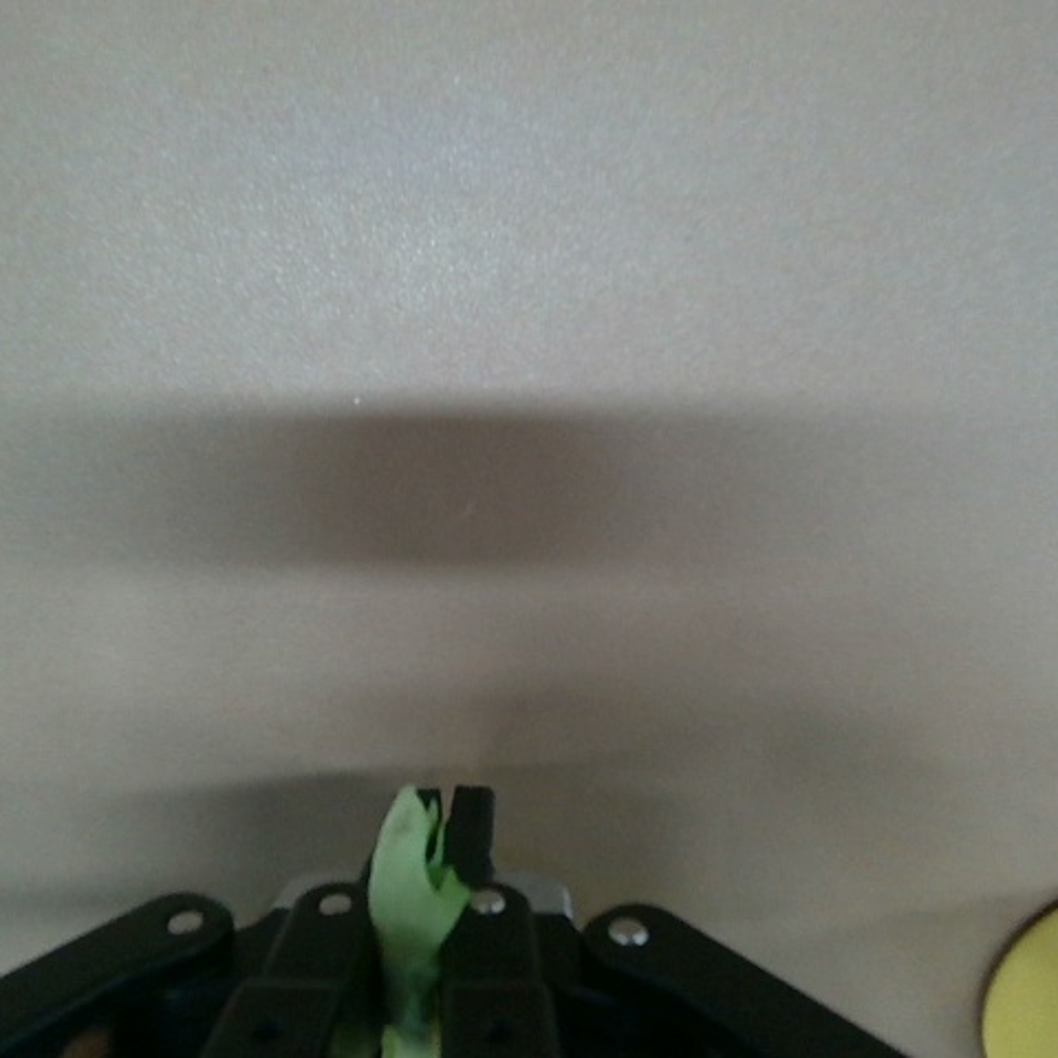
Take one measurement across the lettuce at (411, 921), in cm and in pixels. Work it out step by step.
Physical size ≈ 1.2 cm
Edges: (371, 921), (457, 921)
Size in pixels = 457 − 371 = 86 px
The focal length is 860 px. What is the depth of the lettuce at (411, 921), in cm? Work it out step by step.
Distance from the camera = focal length × physical size / size in pixels = 860 × 1.2 / 86 = 12.0 cm
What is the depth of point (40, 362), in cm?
15.0
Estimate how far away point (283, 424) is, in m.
0.153
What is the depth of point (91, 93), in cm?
14.2
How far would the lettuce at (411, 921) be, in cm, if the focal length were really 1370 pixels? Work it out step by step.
Distance from the camera = focal length × physical size / size in pixels = 1370 × 1.2 / 86 = 19.1 cm
